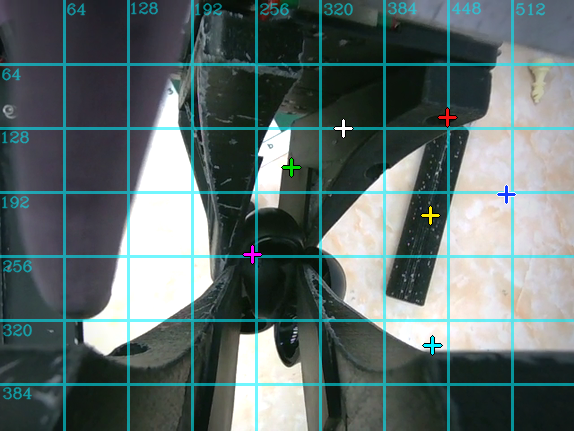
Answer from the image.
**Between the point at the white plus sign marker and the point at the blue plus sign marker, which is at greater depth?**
I'd go with the point at the blue plus sign marker.

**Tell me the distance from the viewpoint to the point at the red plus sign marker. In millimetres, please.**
The camera is 104mm from the point at the red plus sign marker.

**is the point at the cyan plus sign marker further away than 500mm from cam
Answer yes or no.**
No.

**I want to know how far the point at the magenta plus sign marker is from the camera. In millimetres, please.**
Estimated at 140mm.

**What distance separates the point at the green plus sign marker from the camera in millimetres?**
Depth: 173mm.

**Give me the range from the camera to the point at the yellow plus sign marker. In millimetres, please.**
It's about 386mm away.

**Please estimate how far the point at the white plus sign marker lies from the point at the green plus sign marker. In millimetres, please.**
Around 46mm, point to point.

